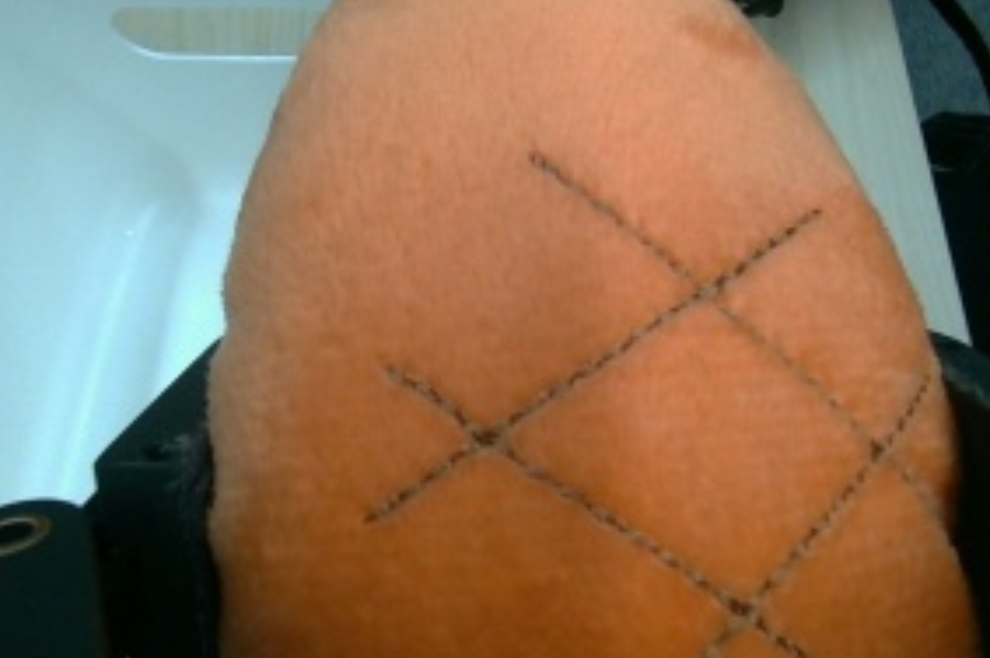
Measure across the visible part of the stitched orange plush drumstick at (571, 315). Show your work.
Actual size ~ 6.7 cm
Edges: (225, 315), (921, 315)
Apparent size = 921 - 225 = 696 px
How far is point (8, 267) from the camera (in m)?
0.281
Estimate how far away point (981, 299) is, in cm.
43.3
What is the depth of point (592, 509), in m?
0.061
